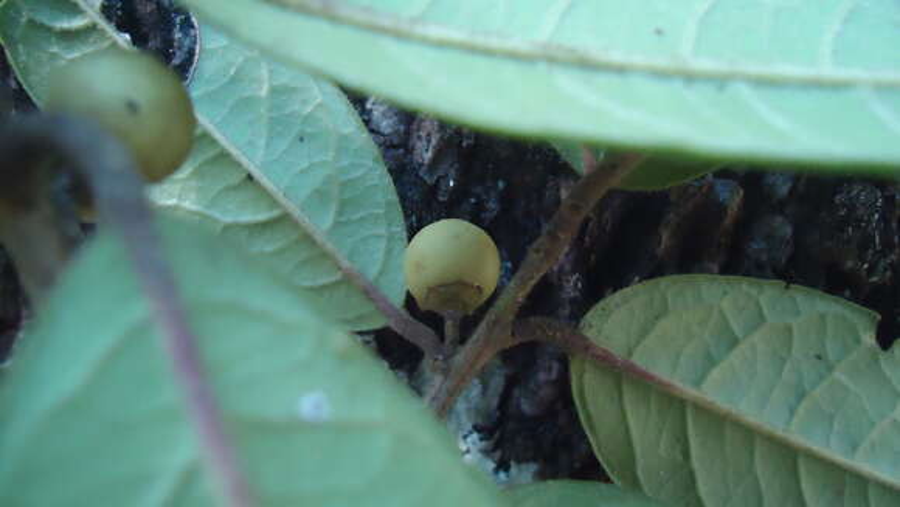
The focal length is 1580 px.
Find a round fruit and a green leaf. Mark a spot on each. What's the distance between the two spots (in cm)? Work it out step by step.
Round fruit: pixel (129, 104), depth: about 10.9 cm
Green leaf: pixel (644, 171), depth: about 13.3 cm
Difference in the image plane: about 3.9 cm
Depth difference = 13.3 - 10.9 = 2.4 cm
Straight-line distance = sqrt(difference in the image plane^2 + depth difference^2) = sqrt(3.9^2 + 2.4^2) = 4.6 cm
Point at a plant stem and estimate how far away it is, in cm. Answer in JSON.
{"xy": [528, 276], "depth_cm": 14.2}
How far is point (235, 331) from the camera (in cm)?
9.7
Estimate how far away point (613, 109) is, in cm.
10.7
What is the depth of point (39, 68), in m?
0.151
